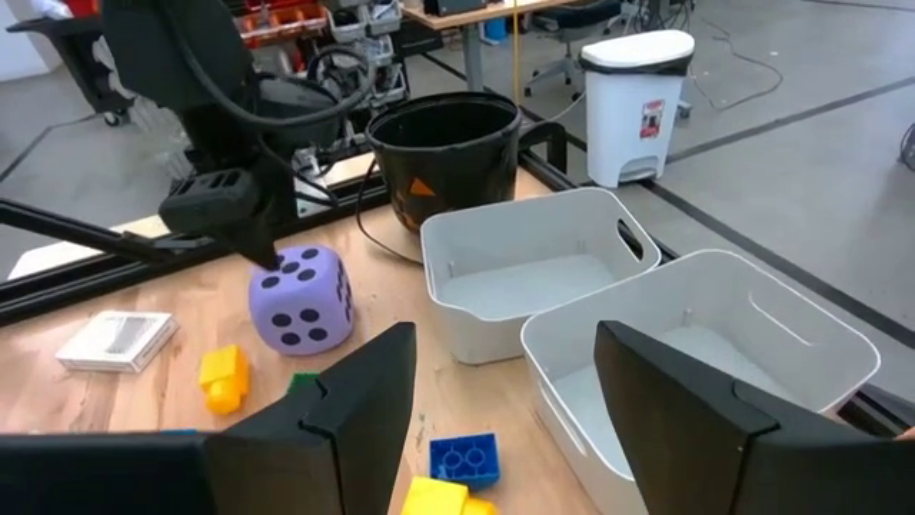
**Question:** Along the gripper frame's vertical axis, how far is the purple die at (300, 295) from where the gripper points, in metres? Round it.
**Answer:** down 0.11

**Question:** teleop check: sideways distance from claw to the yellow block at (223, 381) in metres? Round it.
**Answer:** left 0.21

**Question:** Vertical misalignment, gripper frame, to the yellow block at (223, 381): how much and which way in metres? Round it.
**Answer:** down 0.18

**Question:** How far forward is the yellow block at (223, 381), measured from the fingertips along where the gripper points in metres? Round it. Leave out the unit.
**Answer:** 0.24

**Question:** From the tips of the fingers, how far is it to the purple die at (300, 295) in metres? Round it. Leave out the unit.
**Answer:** 0.33

